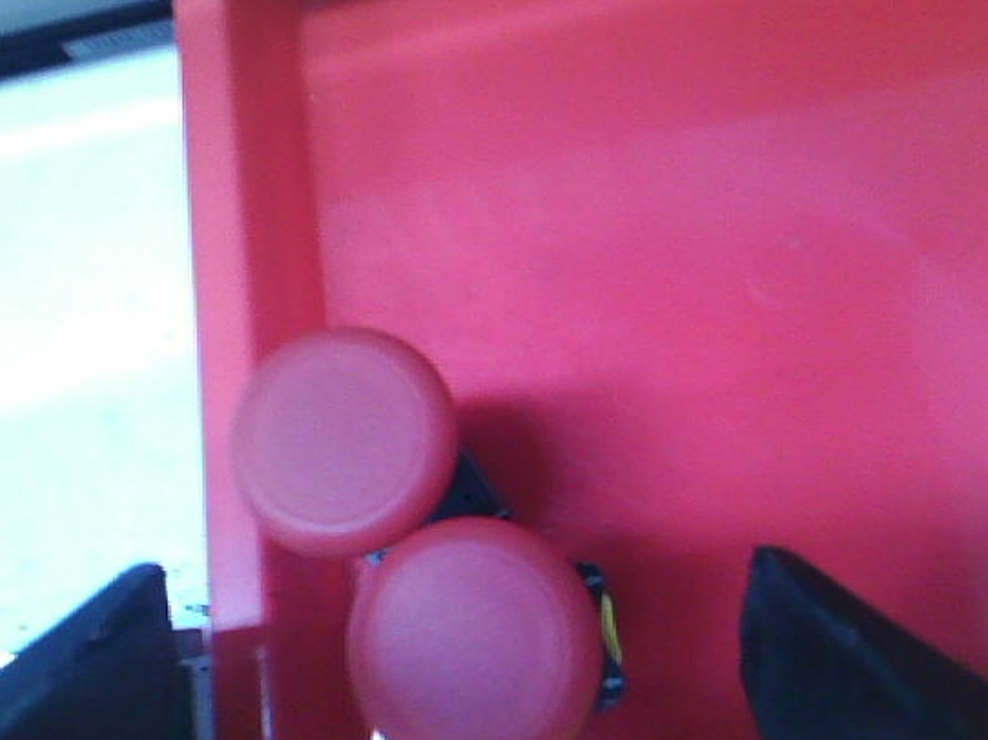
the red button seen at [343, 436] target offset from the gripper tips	Left: 2.1 centimetres, up: 1.3 centimetres and forward: 3.1 centimetres
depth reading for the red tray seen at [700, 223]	22.3 centimetres
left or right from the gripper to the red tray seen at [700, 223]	Right
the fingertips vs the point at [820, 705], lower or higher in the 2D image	Higher
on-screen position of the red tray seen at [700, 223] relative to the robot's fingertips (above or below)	Above
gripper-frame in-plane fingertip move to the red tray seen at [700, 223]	Right: 5.7 centimetres and up: 2.9 centimetres
